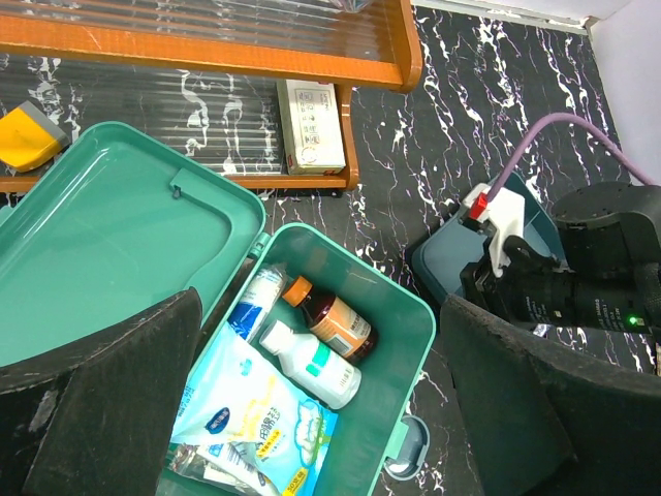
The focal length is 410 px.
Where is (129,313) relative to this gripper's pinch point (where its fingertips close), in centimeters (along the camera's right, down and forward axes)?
(-13.7, 2.6, 14.0)

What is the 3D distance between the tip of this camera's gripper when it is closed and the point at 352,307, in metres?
0.267

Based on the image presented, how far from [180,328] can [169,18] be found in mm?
245

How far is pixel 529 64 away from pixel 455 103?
7.56 inches

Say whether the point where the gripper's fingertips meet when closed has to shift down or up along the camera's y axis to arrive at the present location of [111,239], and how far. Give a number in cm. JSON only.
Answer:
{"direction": "up", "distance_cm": 2.8}

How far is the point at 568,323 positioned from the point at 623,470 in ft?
1.076

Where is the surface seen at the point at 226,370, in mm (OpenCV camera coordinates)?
(-74, 92, 310)

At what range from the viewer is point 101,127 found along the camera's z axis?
1.023 feet

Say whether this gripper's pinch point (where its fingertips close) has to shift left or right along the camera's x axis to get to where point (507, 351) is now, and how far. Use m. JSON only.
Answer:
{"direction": "right", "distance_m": 0.045}

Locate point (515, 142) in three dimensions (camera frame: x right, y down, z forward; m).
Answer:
(0.288, -0.162, 0.601)

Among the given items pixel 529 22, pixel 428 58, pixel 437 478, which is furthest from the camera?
pixel 529 22

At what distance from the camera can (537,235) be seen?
574 mm

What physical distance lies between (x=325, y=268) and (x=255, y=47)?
18.6 cm

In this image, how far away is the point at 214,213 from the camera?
1.061ft

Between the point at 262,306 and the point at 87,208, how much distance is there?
0.543 feet

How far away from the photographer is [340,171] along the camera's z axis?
448 mm

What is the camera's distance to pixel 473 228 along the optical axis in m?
0.375

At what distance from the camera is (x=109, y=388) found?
8.8 centimetres

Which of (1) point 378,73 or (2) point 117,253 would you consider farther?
(1) point 378,73

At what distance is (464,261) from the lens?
51.6cm

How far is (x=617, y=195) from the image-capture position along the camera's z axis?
286mm

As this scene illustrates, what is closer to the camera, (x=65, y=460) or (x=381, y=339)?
(x=65, y=460)

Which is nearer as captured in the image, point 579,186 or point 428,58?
point 428,58

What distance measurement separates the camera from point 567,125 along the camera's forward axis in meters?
0.654

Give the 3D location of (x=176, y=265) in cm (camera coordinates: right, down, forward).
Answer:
(-11.1, 1.1, 30.5)

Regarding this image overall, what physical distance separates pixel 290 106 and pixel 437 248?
0.245 meters

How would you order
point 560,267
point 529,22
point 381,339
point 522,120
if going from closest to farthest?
point 560,267 < point 381,339 < point 522,120 < point 529,22
